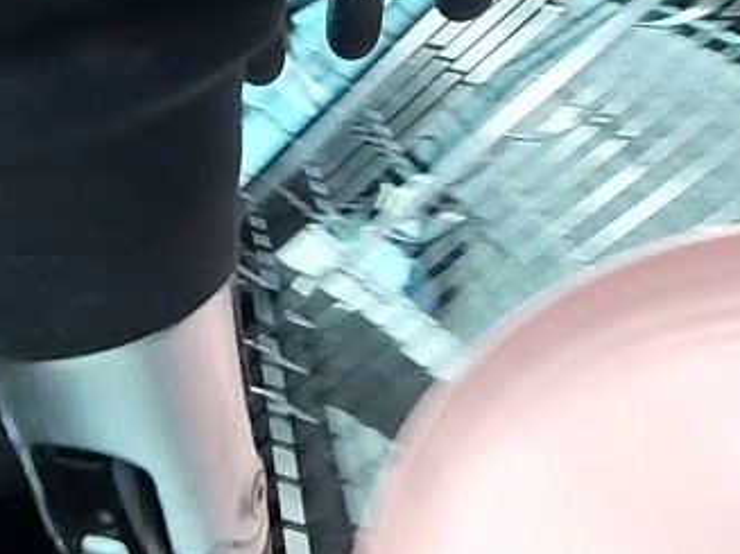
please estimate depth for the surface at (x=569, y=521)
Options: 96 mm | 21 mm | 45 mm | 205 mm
205 mm

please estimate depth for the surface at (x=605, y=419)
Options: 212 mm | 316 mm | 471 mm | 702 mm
212 mm

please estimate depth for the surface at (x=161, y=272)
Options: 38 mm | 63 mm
63 mm

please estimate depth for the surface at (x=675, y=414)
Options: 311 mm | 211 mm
211 mm

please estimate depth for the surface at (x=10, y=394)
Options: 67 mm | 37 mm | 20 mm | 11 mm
67 mm

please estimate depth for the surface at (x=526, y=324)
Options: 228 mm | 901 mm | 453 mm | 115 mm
228 mm

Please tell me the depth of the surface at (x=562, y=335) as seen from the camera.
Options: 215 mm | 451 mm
215 mm

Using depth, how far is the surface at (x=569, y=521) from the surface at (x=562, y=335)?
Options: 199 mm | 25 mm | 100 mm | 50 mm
50 mm

